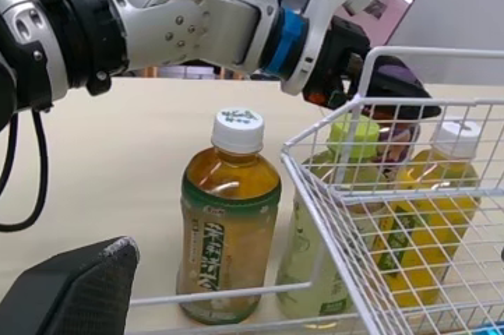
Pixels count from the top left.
Would you mind estimating how wide the white cap at <239, 127> is? (in inches)
1 inch
how far is it the yellow bottle at <422, 235> to the white cap at <239, 127>
(in inches)
5 inches
Find the distance between the white cap at <239, 127> and the camera. (in inches)
12 inches
